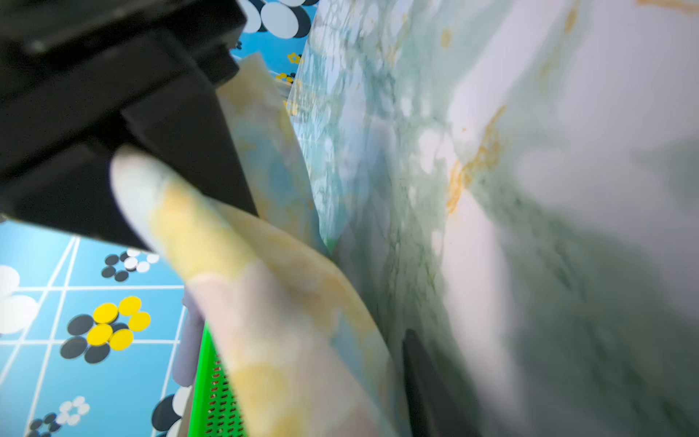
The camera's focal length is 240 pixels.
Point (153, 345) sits 486 millimeters from the camera.
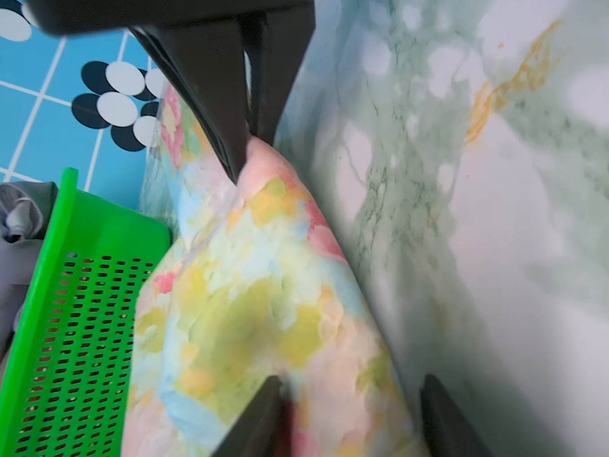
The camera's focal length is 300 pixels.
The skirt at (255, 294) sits 109 millimeters from the camera.
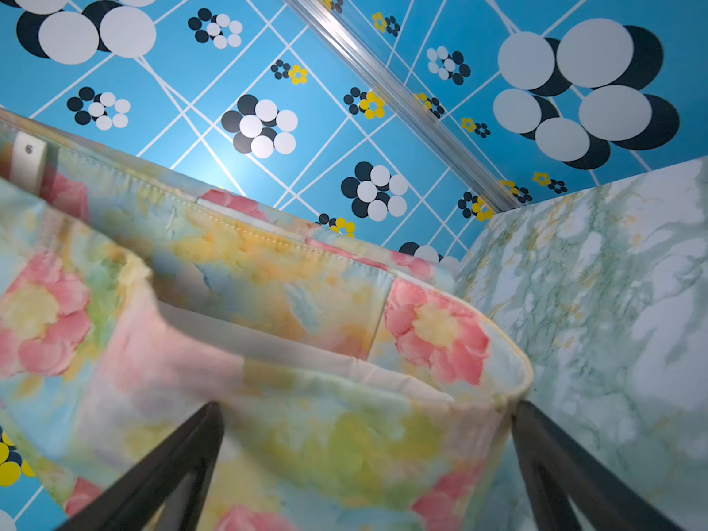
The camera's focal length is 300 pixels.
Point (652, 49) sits 285 millimeters from the camera.
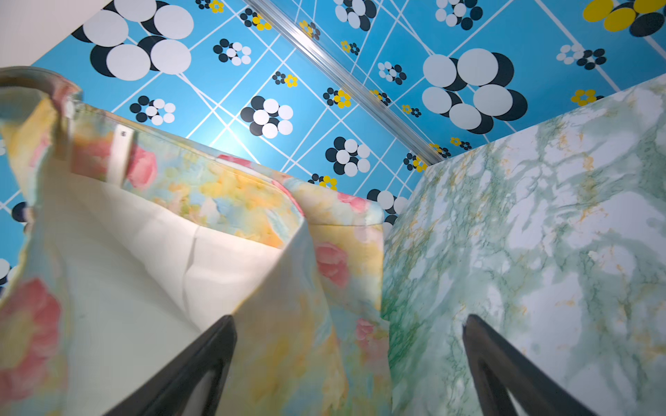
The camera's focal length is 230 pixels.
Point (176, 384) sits 65 millimeters from the camera.
